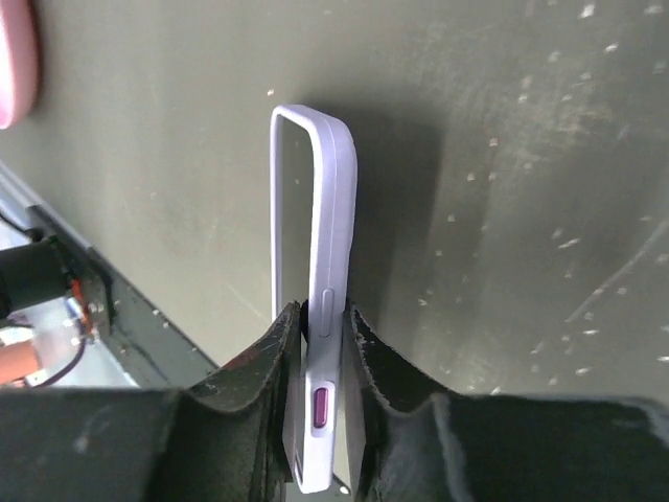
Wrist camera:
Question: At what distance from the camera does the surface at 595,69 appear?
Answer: 10.3 cm.

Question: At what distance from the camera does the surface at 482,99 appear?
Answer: 12.3 cm.

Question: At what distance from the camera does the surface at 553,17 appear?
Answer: 10.5 cm.

